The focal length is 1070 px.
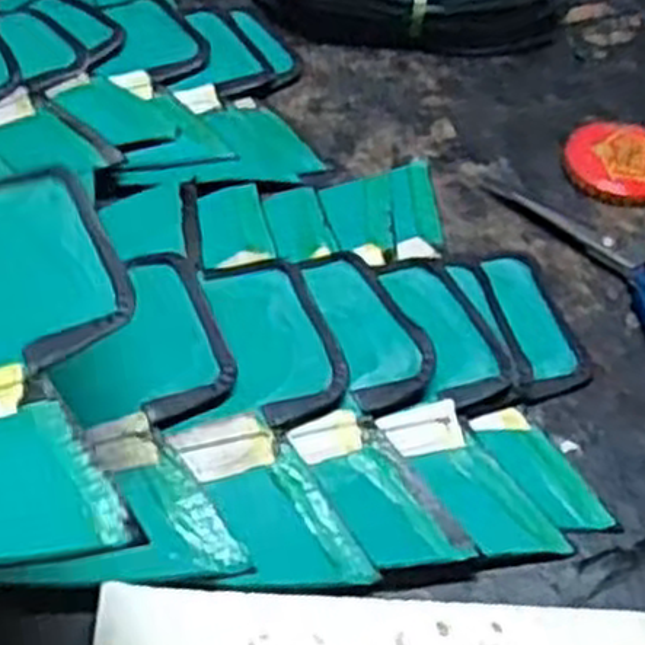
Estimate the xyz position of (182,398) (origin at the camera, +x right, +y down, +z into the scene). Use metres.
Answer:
(-0.056, 0.030, 0.424)

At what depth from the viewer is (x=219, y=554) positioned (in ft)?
1.279

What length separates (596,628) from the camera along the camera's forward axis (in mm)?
377

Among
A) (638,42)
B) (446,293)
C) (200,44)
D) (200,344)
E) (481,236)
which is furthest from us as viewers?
(638,42)

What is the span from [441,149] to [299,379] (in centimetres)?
20.4

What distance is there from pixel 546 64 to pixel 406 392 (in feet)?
0.935

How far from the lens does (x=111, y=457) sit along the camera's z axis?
40.6 cm

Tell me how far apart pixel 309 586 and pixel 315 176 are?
24.0 centimetres

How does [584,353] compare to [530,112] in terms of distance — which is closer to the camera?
[584,353]

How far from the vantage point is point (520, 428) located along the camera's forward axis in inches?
17.94

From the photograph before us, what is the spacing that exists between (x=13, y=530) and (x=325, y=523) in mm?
127

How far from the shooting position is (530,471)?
439 millimetres

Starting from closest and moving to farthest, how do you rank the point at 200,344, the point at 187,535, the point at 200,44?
1. the point at 187,535
2. the point at 200,344
3. the point at 200,44

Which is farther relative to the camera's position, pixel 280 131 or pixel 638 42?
pixel 638 42

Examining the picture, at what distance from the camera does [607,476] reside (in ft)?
1.465

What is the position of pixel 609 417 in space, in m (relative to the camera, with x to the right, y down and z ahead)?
(0.124, 0.041, 0.470)

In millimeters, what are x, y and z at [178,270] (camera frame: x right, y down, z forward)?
(-62, -22, 460)

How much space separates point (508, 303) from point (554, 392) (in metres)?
0.052

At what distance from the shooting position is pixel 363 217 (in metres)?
0.534

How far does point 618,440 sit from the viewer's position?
46.1cm

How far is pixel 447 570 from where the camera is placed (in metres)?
0.403

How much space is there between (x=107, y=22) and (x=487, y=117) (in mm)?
216

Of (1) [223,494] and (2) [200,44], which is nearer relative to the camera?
(1) [223,494]
